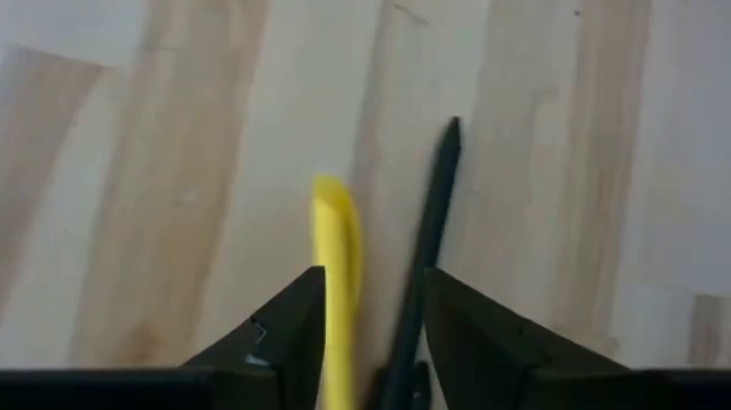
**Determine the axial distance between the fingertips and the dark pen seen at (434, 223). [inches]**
About 2.9in.

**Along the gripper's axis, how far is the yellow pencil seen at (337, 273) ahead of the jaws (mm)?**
About 48mm.

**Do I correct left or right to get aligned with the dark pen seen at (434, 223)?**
Right.

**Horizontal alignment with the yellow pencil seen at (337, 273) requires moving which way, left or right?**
Left.

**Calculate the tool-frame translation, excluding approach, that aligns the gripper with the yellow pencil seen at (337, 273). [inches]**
0.4in left and 0.9in down.

